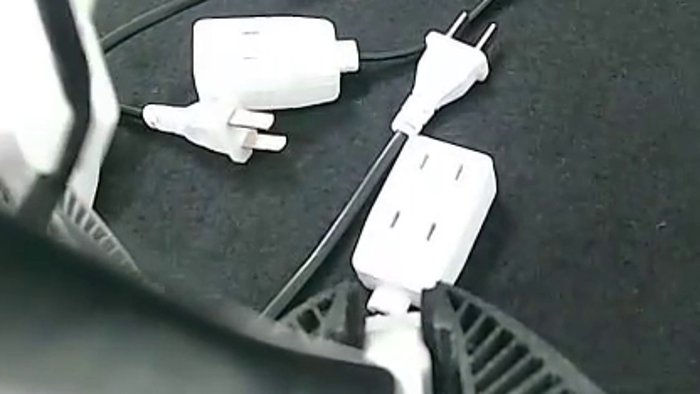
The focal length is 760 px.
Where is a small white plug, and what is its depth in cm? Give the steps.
Location: (216, 127)
Edges: (143, 110), (285, 146)
Span in the image = √((285 - 143)² + (146 - 110)²) = 146 px
True span ≈ 5.3 cm
Depth = focal length × true span / span in the image = 760 × 5.3 / 146 = 27.6 cm
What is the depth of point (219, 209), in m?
0.259
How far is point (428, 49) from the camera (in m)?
0.269
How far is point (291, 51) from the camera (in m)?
0.265
